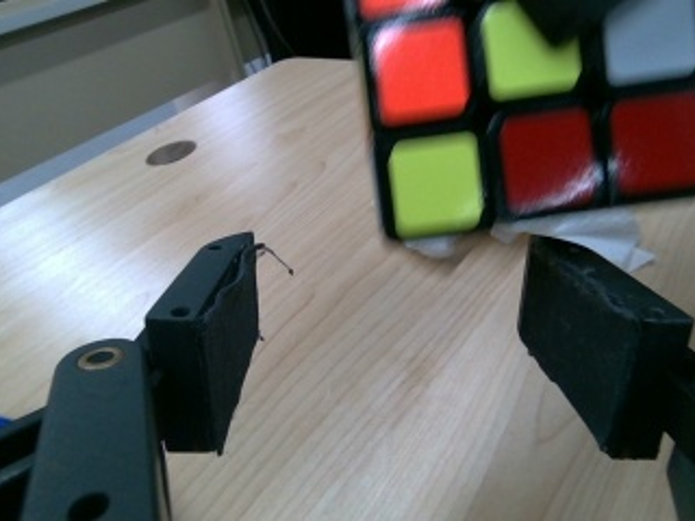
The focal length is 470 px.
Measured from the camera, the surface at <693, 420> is 0.065 m away.
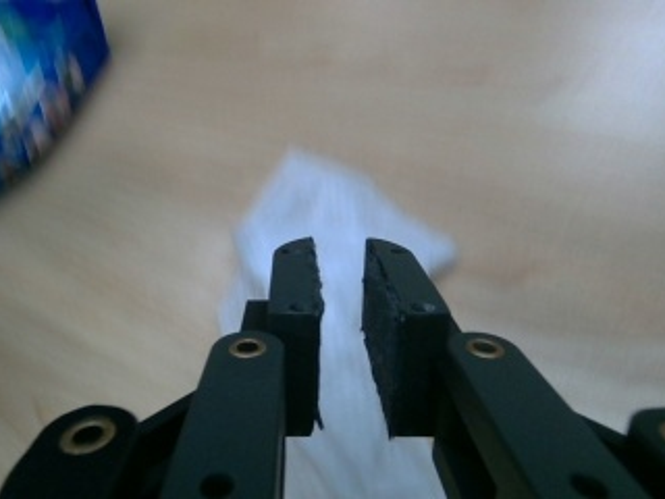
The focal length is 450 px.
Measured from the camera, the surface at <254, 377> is 0.061 m away.
